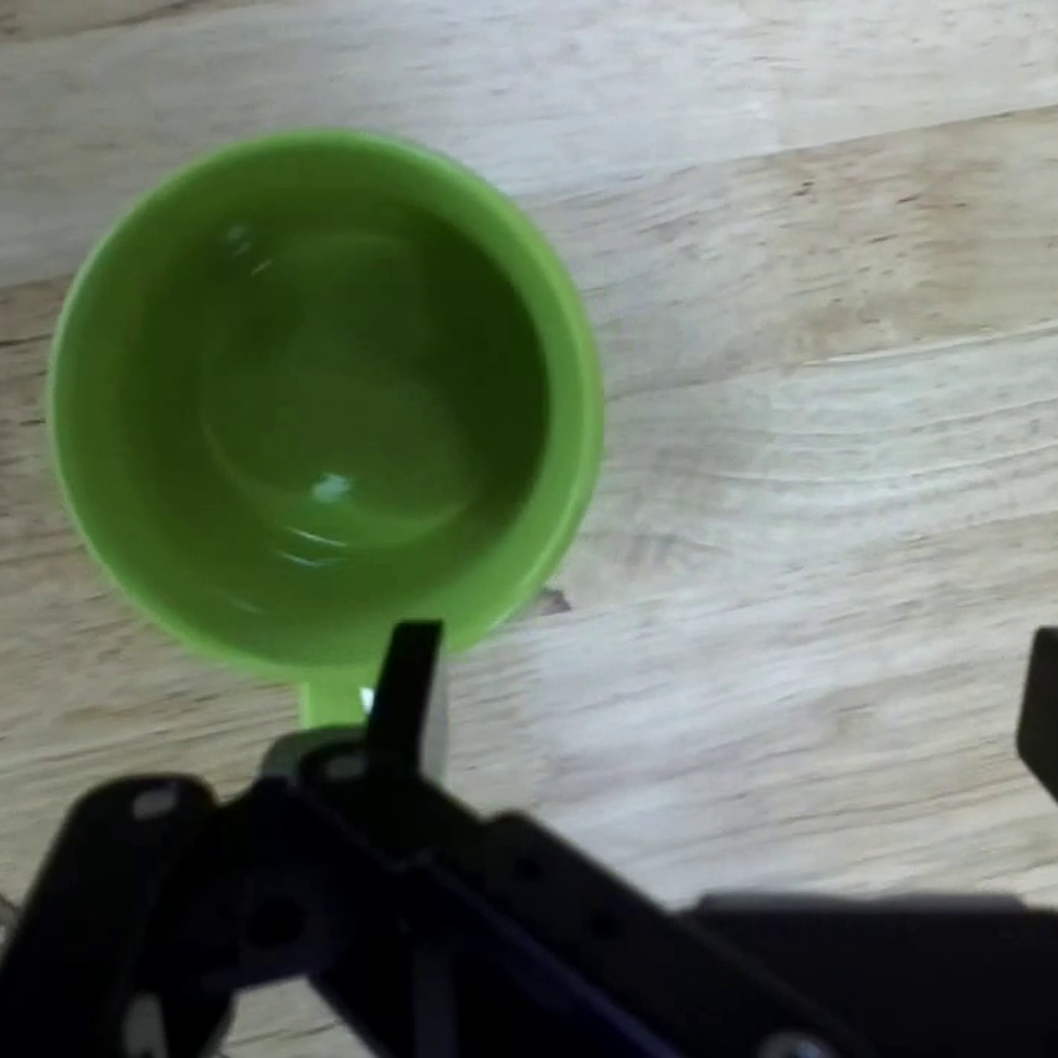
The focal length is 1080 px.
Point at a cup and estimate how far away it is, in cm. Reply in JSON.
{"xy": [328, 412], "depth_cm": 25.3}
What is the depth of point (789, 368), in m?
0.272
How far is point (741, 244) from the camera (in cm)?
26.5
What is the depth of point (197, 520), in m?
0.220
